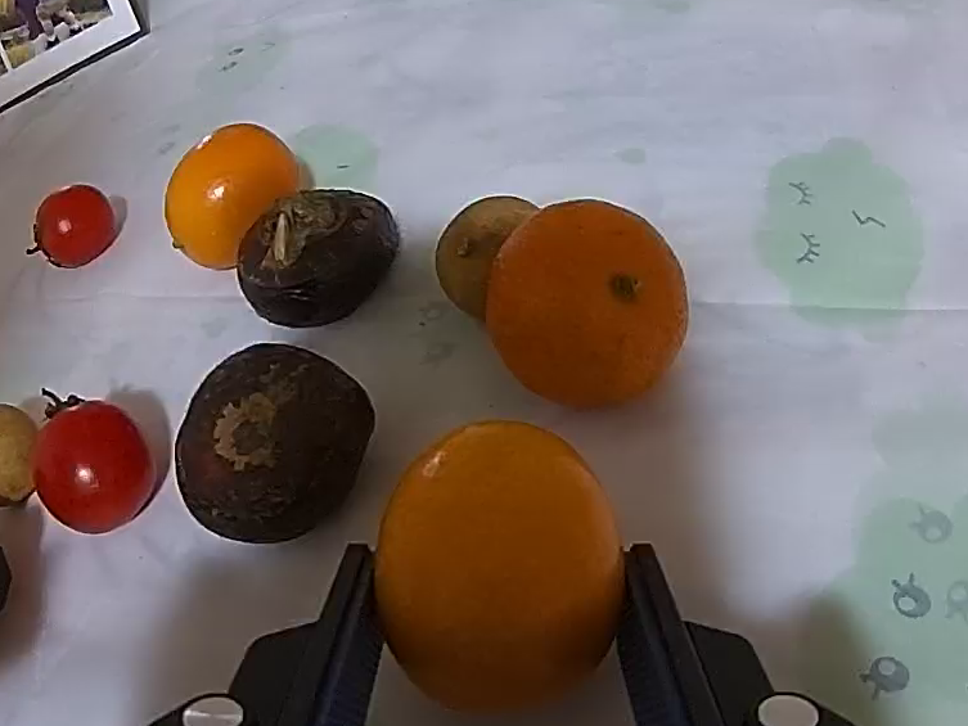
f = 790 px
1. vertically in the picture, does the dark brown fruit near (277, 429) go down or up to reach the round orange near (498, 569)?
Down
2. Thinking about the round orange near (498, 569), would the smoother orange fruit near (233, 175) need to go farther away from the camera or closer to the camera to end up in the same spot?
Closer
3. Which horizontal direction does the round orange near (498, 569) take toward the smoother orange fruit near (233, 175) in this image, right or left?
Left
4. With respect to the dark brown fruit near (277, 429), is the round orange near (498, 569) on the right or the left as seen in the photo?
Right
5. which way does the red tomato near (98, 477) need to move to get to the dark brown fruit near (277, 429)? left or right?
Right
